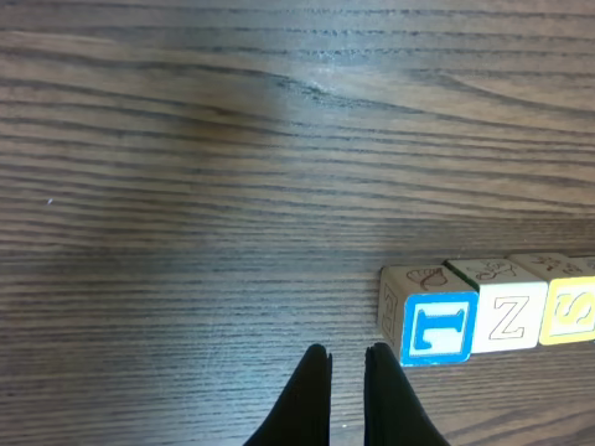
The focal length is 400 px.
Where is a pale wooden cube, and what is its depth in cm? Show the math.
Position in the image: (512, 291)
Edge pixels: (495, 259), (504, 349)
Apparent span = √((504 - 495)² + (349 - 259)²) = 90 px
Real span ≈ 3.8 cm
Distance from the camera = focal length · real span / apparent span = 400 · 3.8 / 90 = 16.9 cm
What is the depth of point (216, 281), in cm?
16.1
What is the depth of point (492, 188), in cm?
17.7
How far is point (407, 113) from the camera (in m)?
0.160
